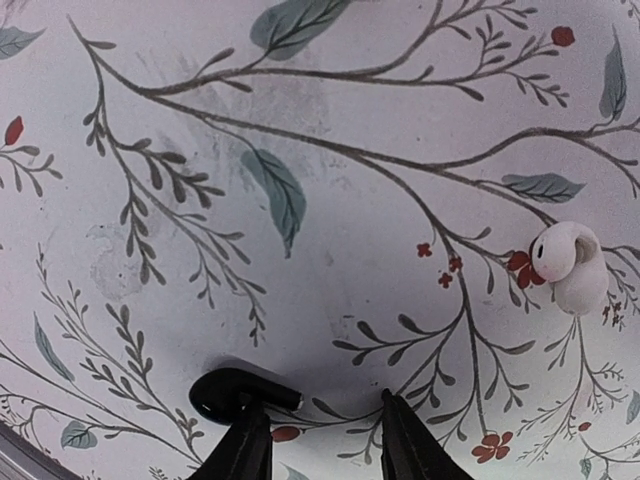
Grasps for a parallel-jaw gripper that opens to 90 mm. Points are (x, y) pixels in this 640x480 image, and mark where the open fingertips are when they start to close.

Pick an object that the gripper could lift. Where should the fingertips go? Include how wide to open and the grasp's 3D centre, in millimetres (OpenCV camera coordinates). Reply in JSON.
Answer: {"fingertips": [[482, 235], [620, 274]], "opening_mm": 59, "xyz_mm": [68, 6, 79]}

